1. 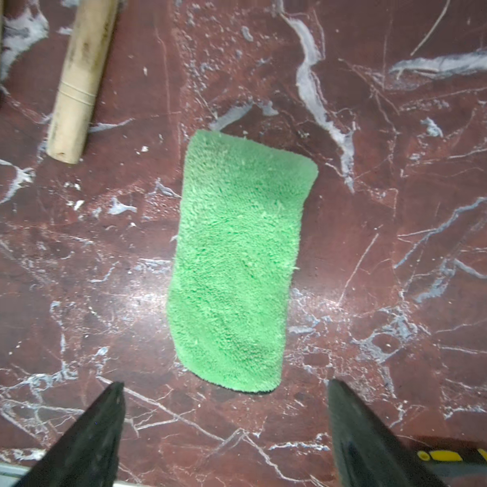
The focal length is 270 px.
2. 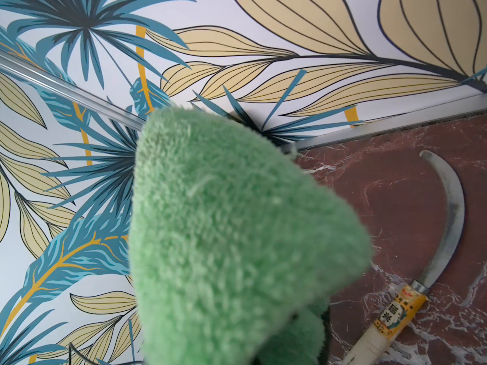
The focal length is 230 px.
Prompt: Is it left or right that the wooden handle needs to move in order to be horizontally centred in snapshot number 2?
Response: Left.

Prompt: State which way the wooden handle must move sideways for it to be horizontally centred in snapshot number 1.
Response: Right.

